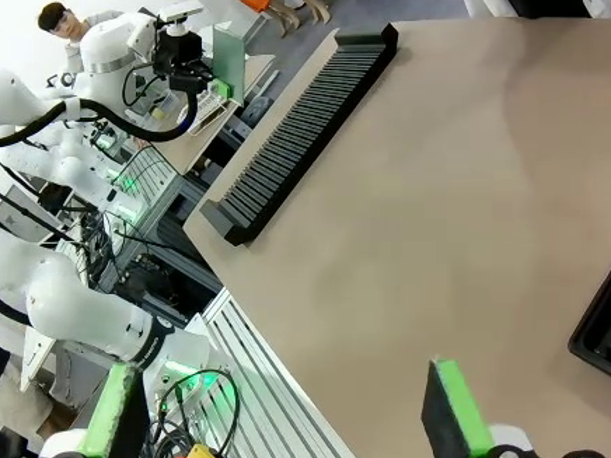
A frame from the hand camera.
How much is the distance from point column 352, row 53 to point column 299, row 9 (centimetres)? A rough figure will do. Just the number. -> 395
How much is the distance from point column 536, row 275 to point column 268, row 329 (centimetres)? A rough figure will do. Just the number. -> 38
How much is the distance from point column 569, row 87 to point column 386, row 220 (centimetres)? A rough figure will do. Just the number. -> 28
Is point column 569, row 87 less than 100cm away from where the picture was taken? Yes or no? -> yes
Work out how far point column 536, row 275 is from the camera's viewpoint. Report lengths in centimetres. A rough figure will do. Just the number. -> 44
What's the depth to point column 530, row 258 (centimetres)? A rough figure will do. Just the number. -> 45
